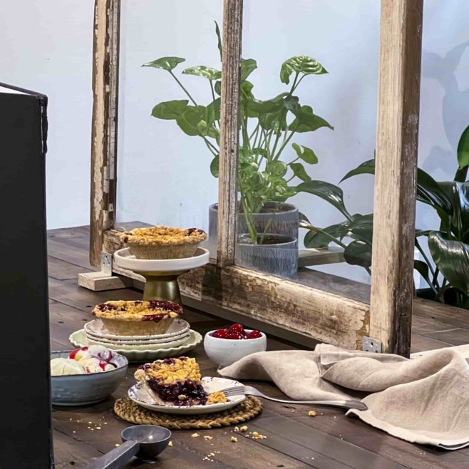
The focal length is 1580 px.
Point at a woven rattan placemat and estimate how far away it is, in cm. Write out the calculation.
Pixel: (187, 421)
Edge pixels: (116, 414), (261, 410)
Size in the image = sqrt((261 - 116)^2 + (414 - 410)^2) = 145 px
Actual size: about 18.1 cm
Distance from the camera = focal length * actual size / size in the image = 1580 * 18.1 / 145 = 197.2 cm
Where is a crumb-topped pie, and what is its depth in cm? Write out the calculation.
Pixel: (176, 383)
Edge pixels: (137, 370), (226, 399)
Size in the image = sqrt((226 - 137)^2 + (399 - 370)^2) = 94 px
Actual size: about 11.8 cm
Distance from the camera = focal length * actual size / size in the image = 1580 * 11.8 / 94 = 198.3 cm
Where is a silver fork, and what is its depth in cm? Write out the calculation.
Pixel: (292, 401)
Edge pixels: (224, 390), (366, 407)
Size in the image = sqrt((366 - 224)^2 + (407 - 390)^2) = 143 px
Actual size: about 18.2 cm
Distance from the camera = focal length * actual size / size in the image = 1580 * 18.2 / 143 = 201.1 cm
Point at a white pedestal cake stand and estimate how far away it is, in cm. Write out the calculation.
Pixel: (160, 272)
Edge pixels: (113, 271), (206, 264)
Size in the image = sqrt((206 - 113)^2 + (271 - 264)^2) = 93 px
Actual size: about 14.0 cm
Distance from the camera = focal length * actual size / size in the image = 1580 * 14.0 / 93 = 237.8 cm
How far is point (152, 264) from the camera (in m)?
2.362
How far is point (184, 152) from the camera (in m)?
2.512
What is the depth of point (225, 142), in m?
2.407
